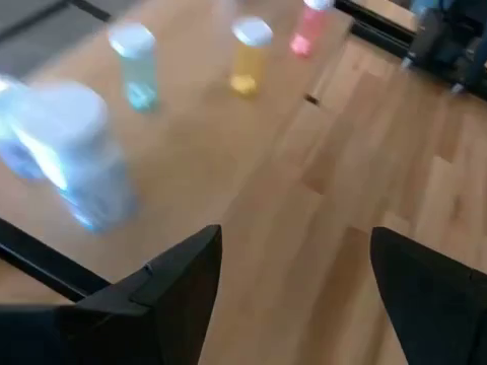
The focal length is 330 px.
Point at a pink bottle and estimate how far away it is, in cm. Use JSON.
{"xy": [309, 18], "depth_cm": 30.9}
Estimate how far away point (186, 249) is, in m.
0.084
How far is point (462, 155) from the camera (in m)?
0.534
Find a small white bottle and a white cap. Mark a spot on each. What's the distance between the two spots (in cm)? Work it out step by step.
Small white bottle: at (132, 40), depth ~ 22.0 cm
White cap: at (254, 33), depth ~ 25.0 cm
Gap across the image ~ 8.2 cm
Depth gap = 25.0 - 22.0 = 3.0 cm
Straight-line distance = sqrt(gap across the image**2 + depth gap**2) = sqrt(8.2**2 + 3.0**2) = 8.7 cm
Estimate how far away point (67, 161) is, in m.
0.154
